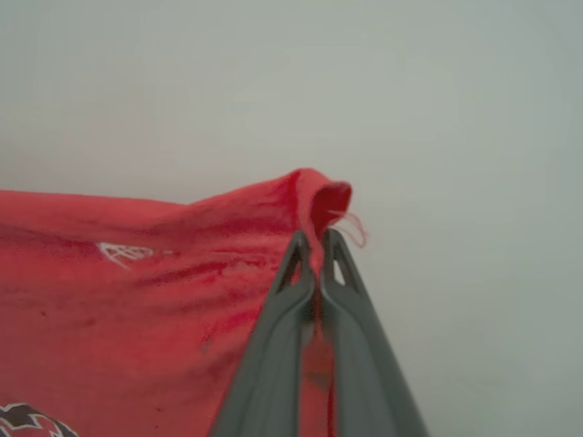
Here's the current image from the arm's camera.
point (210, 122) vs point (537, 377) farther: point (537, 377)
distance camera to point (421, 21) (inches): 9
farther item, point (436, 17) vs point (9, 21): point (9, 21)
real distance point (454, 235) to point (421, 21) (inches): 6
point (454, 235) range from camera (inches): 11
